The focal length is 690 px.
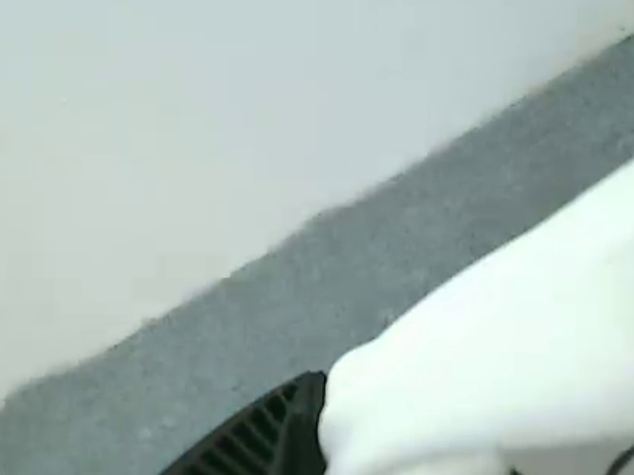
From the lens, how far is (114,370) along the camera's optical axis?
2.041 ft

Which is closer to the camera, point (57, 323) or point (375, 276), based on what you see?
point (375, 276)

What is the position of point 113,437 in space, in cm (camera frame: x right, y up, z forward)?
(-16.2, -16.0, 56.4)

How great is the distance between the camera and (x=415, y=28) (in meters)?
0.513

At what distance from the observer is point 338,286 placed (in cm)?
53.1

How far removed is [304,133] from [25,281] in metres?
0.268

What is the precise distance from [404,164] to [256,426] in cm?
47.9

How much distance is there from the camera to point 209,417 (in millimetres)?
518

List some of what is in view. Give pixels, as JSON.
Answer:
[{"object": "cloth", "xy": [625, 326]}]

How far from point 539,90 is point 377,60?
0.133 meters

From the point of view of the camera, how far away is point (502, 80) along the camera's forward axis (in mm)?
543

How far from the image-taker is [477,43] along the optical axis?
20.62 inches

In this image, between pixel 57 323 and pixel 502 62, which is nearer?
pixel 502 62

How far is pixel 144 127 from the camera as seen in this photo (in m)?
0.537

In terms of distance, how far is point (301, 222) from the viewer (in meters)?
0.600

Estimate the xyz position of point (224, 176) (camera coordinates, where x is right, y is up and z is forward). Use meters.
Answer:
(-0.073, 0.048, 0.567)

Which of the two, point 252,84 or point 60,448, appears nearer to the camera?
point 252,84

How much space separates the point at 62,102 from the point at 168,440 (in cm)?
25.7
